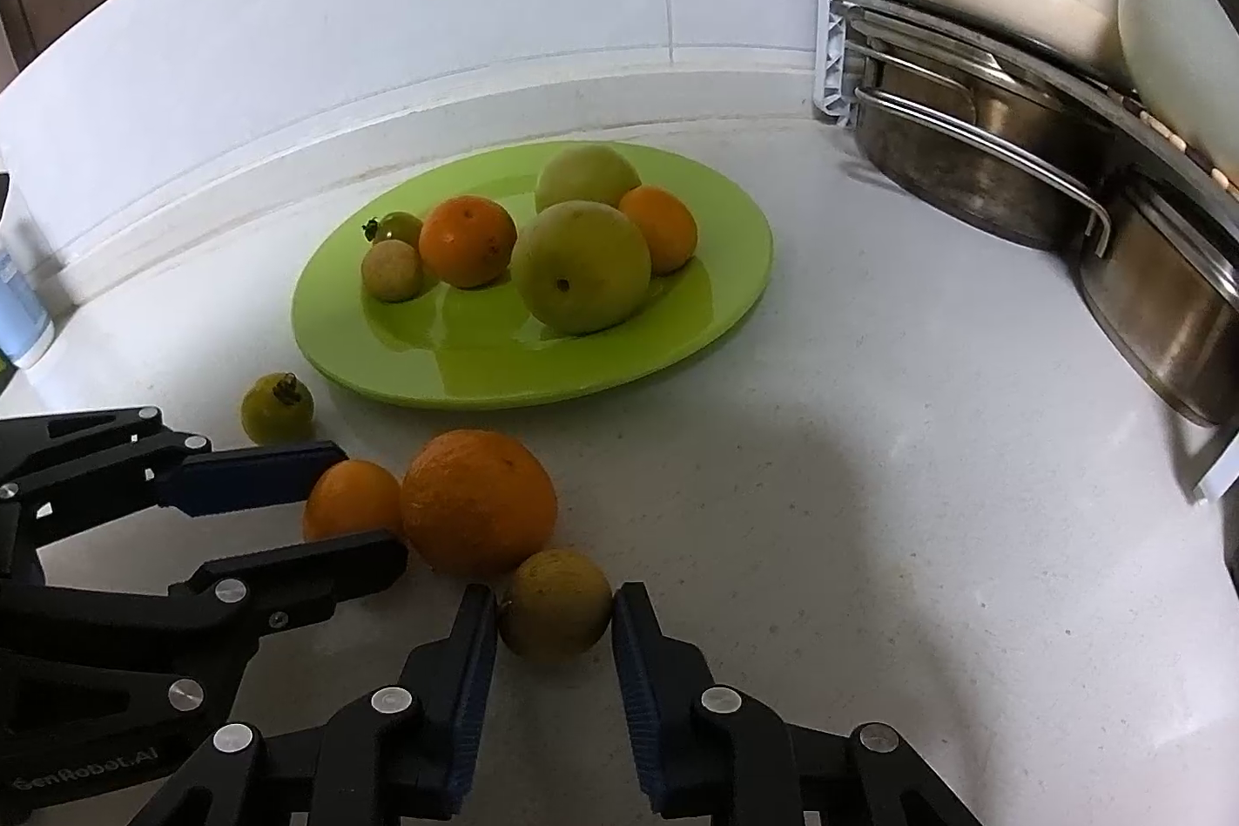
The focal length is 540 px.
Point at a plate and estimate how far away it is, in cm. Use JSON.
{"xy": [447, 348], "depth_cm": 20.1}
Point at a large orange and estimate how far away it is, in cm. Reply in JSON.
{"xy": [475, 497], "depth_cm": 12.4}
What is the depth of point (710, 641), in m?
0.127
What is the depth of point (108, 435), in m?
0.120
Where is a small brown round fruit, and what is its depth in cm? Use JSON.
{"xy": [388, 265], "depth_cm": 21.3}
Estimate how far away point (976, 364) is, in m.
0.171
